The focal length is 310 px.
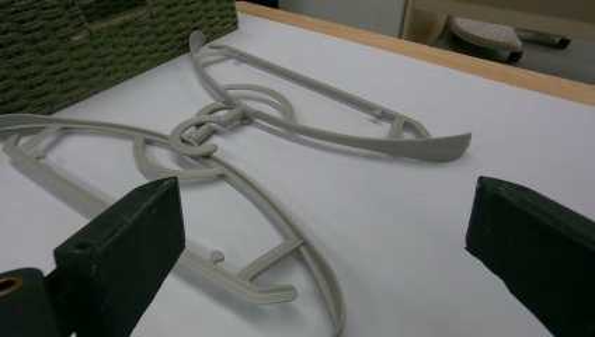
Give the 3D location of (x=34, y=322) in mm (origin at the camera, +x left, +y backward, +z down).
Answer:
(43, -49, 25)

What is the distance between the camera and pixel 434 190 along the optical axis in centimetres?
25.5

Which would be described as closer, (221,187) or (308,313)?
(308,313)

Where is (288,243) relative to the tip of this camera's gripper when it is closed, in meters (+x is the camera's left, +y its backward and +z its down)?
(0.015, -0.100, 0.044)

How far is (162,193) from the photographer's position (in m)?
0.079

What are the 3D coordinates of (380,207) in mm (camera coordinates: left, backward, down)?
(-68, -246, 31)

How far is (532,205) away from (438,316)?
0.466 feet

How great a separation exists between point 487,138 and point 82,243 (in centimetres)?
33.3

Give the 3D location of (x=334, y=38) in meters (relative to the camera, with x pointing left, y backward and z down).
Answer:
(-0.060, -0.474, -0.204)

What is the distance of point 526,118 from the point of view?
312mm

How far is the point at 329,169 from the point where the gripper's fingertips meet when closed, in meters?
0.169

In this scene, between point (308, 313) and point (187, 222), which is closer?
point (308, 313)

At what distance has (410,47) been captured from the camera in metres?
0.479

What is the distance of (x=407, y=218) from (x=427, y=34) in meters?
1.682

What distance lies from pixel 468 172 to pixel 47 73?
0.462 meters

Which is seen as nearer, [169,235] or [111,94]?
[169,235]

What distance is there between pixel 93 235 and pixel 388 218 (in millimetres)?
211

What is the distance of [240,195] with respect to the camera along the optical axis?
262 mm

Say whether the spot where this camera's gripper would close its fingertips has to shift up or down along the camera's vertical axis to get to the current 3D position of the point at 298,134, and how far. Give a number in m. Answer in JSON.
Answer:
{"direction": "up", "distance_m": 0.044}

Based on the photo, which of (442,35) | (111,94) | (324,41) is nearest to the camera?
(111,94)

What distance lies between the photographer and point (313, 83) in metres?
0.372

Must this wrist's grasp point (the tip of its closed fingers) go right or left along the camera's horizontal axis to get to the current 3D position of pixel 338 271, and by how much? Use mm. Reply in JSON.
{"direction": "right", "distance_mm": 20}

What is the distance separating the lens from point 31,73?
1.114 feet

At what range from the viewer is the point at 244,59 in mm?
437

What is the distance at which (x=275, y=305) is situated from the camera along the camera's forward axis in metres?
0.196

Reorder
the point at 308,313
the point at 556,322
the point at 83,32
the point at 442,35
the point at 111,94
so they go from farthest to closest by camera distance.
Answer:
the point at 442,35
the point at 111,94
the point at 83,32
the point at 308,313
the point at 556,322

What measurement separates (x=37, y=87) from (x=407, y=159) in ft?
1.363
